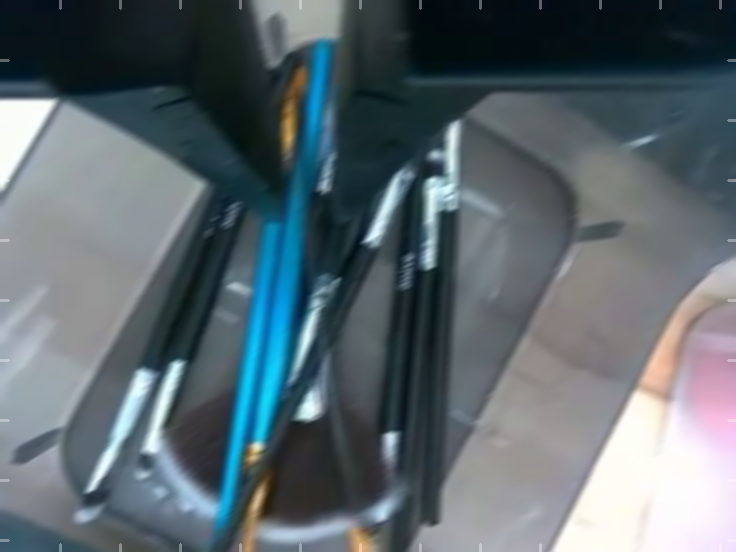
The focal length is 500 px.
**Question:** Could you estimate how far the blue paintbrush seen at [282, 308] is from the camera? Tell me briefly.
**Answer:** Roughly 15.0 cm from the viewpoint.

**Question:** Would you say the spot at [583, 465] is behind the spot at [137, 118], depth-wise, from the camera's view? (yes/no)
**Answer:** Yes.

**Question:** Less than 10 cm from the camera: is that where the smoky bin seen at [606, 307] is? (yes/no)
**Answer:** No.

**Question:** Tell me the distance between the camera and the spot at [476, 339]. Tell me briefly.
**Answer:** Approximately 17.5 cm.

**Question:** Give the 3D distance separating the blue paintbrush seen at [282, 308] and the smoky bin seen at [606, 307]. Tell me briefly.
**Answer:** Straight line: 11.7 cm.

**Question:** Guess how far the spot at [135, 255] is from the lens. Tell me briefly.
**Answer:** Somewhere near 16.0 cm.

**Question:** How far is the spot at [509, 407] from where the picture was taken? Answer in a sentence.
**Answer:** The camera is 17.7 cm from the spot at [509, 407].

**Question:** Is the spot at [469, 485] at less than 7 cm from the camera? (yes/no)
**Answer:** No.

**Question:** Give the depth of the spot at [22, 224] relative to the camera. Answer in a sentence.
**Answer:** It's about 15.6 cm away.

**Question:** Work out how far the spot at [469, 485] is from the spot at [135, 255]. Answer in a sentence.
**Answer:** I get 13.6 cm.

